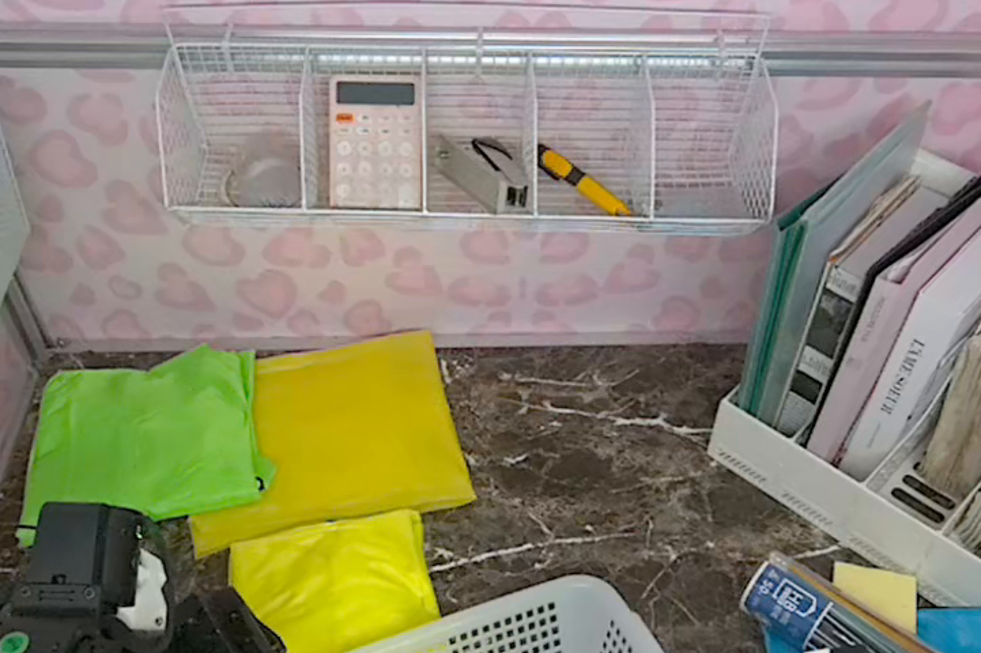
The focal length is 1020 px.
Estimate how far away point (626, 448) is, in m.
1.13
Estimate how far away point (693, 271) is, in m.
1.20
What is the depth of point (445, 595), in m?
1.01
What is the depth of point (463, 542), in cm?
105.2
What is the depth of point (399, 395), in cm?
115.8
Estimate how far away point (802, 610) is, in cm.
92.6
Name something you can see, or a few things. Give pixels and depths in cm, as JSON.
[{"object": "white file organizer", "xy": [925, 333], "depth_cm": 90.7}, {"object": "pink binder", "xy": [925, 313], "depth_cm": 90.3}, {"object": "green folder", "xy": [808, 229], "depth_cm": 88.2}]
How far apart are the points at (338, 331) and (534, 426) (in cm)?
28.6
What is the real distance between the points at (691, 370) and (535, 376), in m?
0.18
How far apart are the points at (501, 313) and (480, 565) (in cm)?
34.9
